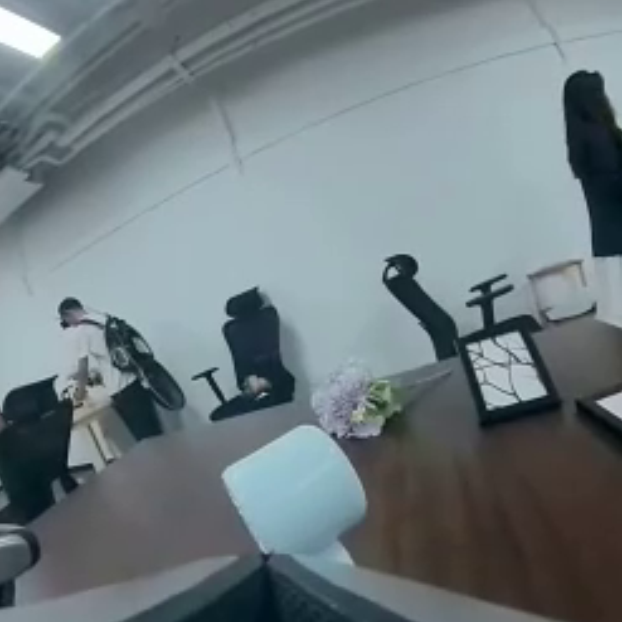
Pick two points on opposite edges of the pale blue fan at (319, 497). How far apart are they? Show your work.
True size ≈ 5.7 cm
Edge pixels: (253, 536), (358, 476)
Size in pixels = sqrt((358 - 253)^2 + (536 - 476)^2) = 121 px
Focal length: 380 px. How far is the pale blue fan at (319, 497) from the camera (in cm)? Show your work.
Depth = focal length * true size / size in pixels = 380 * 5.7 / 121 = 17.9 cm
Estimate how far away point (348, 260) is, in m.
2.610
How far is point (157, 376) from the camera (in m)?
2.836
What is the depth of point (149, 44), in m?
2.341
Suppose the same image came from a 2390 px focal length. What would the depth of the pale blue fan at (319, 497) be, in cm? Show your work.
Depth = focal length * true size / size in pixels = 2390 * 5.7 / 121 = 112.6 cm
